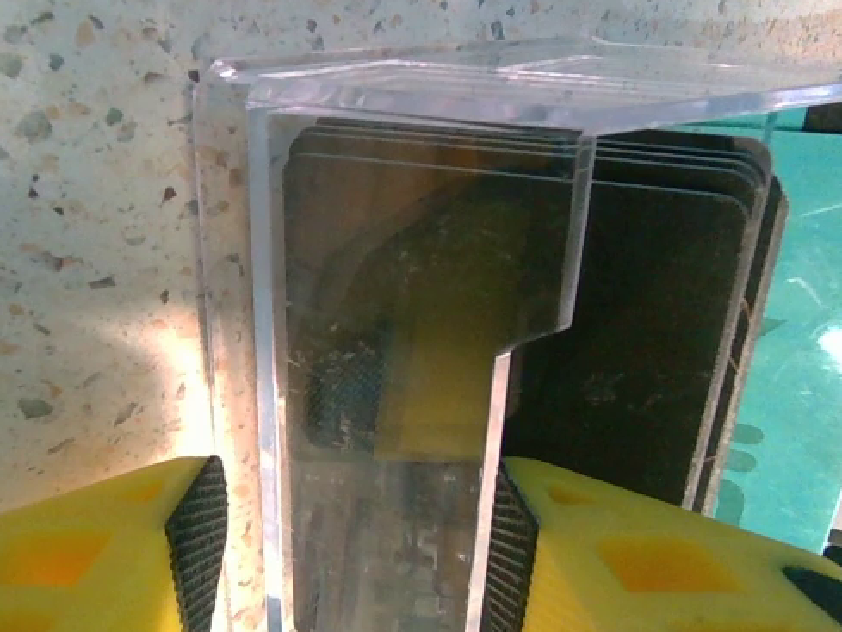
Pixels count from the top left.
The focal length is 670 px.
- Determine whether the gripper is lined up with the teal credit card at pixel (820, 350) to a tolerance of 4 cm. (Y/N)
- N.
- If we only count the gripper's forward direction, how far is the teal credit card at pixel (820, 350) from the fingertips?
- 1.7 cm.
